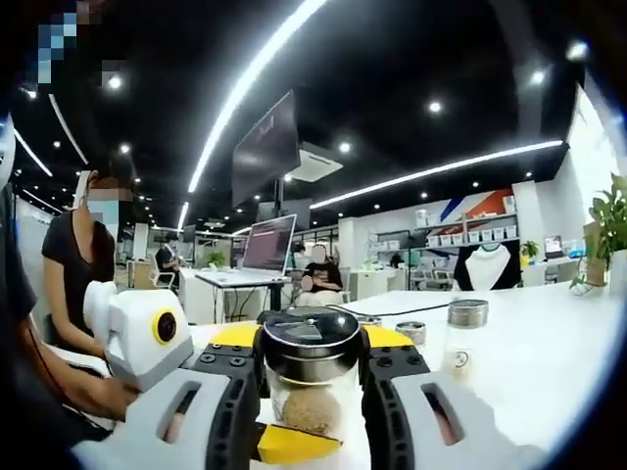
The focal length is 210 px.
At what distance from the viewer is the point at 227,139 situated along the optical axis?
2927 millimetres

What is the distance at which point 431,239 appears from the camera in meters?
4.568

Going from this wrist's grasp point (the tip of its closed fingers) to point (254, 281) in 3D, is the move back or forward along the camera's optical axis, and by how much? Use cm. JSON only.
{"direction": "forward", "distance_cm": 51.1}

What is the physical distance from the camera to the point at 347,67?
5.441ft

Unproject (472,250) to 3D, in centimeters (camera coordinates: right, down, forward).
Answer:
(97.9, 9.0, 97.9)

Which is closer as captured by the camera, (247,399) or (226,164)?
(247,399)

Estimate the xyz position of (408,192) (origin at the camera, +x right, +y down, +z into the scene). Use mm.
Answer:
(2530, -1132, 4951)

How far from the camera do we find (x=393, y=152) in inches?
129.41

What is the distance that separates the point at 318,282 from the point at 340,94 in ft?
7.587

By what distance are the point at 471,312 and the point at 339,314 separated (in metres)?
0.170

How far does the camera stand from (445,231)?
4.352m

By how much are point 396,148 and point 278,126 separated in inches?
123.05

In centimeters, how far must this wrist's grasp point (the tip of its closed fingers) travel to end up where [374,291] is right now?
344.6

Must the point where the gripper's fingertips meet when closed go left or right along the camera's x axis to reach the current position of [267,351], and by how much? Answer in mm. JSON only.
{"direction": "left", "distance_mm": 33}

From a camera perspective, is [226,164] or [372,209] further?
[372,209]

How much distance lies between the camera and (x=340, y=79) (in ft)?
6.116

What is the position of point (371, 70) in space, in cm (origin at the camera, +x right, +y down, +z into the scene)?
(66.1, -181.2, 167.2)

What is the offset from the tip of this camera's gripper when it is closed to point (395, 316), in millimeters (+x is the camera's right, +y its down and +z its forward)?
(249, 198, 445)

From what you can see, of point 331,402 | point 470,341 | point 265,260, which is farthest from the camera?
point 265,260

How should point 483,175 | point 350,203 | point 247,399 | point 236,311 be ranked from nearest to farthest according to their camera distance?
point 247,399, point 236,311, point 483,175, point 350,203

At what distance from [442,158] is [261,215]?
3.490 m

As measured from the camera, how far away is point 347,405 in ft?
0.272

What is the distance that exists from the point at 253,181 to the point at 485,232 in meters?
4.800

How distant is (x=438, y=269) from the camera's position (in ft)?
13.282

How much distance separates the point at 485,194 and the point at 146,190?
8835 millimetres

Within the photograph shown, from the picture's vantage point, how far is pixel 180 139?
2.701 meters

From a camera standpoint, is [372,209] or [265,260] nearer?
[265,260]
